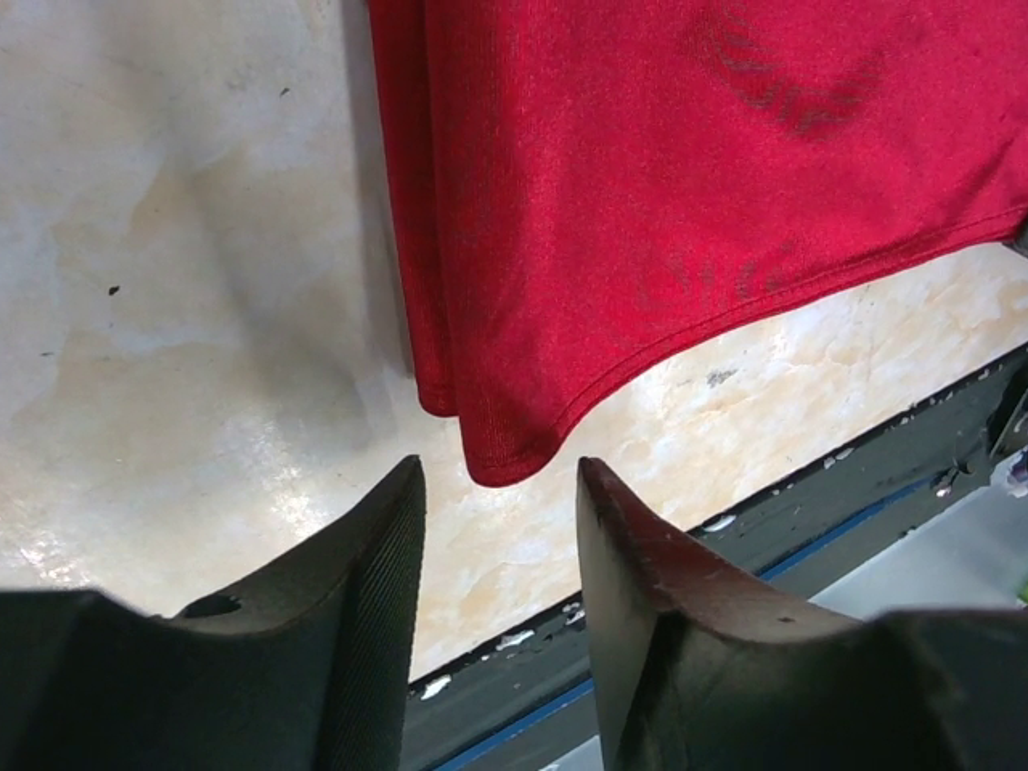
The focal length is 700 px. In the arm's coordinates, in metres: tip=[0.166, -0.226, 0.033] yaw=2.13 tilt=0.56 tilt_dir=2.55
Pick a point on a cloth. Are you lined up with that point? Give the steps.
Cloth: pixel (677, 161)
Spot straight below the gripper: (501, 475)
Error right in the picture ≈ 0.053 m
Error up in the picture ≈ 0.054 m
Picture right, in the arm's axes = (cos(yaw), sin(yaw)) = (cos(2.13), sin(2.13)) = (-0.531, 0.848)
Picture up, in the arm's axes = (-sin(yaw), cos(yaw)) = (-0.848, -0.531)
Move = error right * picture right + error up * picture up = 0.053 * (-0.531, 0.848) + 0.054 * (-0.848, -0.531) = (-0.074, 0.016) m
Target = tip + move = (0.166, -0.226) + (-0.074, 0.016) = (0.092, -0.210) m
Length of the move = sqrt((-0.074)^2 + 0.016^2) = 0.076 m
Lined up (within 0.02 m)? 0.076 >= 0.02, so no
